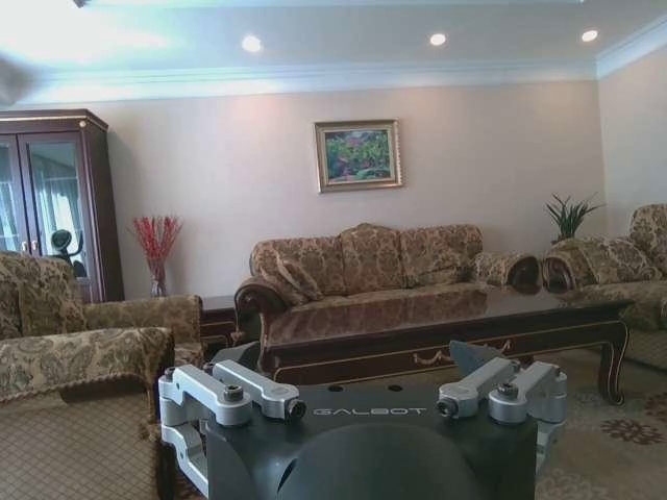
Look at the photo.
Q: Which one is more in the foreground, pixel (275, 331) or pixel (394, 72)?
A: pixel (275, 331)
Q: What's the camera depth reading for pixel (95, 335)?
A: 1.29 metres
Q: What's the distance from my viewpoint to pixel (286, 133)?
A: 3.70 metres
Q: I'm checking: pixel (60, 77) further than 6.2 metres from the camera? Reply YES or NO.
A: NO
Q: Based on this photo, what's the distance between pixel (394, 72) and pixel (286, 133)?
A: 1.18 metres
